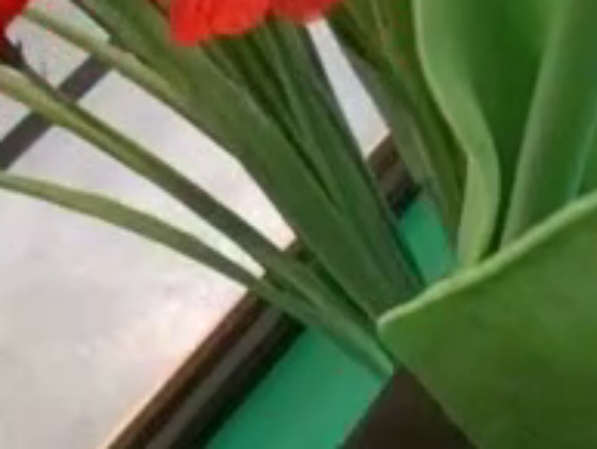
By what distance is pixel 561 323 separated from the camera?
71 mm

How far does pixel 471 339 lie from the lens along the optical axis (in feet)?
0.252

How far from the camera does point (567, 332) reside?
0.071 m

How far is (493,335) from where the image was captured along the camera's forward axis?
2.97 inches

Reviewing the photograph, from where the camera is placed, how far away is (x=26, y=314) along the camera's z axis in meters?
1.697
